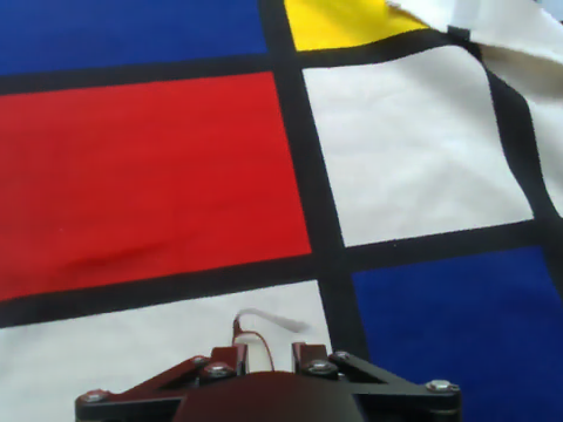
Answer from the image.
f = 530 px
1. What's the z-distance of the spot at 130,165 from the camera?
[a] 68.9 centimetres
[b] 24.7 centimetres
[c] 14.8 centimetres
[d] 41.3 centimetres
[d]
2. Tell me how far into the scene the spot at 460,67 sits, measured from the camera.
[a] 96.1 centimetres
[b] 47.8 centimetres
[b]
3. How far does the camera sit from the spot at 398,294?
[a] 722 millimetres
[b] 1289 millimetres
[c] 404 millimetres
[c]
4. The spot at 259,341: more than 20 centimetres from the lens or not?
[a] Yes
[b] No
[a]
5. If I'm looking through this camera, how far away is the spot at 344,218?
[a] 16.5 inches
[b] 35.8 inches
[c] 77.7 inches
[a]
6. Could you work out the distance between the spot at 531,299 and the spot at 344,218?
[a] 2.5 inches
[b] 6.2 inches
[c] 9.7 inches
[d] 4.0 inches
[b]
